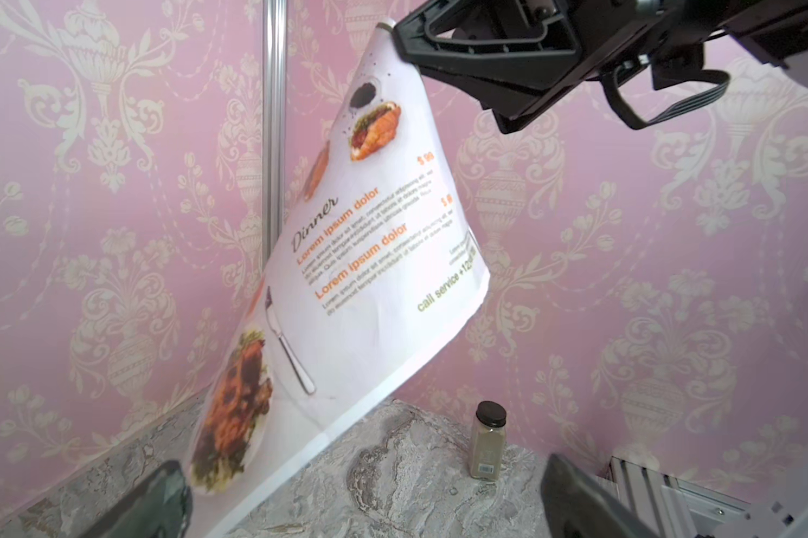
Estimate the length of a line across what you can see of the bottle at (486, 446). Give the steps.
Physical size ≈ 11.4 cm
Opposite edges: (482, 478), (493, 402)
Apparent size = √((493 - 482)² + (478 - 402)²) = 77 px
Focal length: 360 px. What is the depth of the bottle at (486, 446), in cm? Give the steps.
Distance from the camera = focal length × physical size / apparent size = 360 × 11.4 / 77 = 53.3 cm
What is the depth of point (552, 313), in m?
0.627
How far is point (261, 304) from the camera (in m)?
0.146
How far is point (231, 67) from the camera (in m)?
0.673
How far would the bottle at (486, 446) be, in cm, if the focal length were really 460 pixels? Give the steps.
Distance from the camera = focal length × physical size / apparent size = 460 × 11.4 / 77 = 68.1 cm
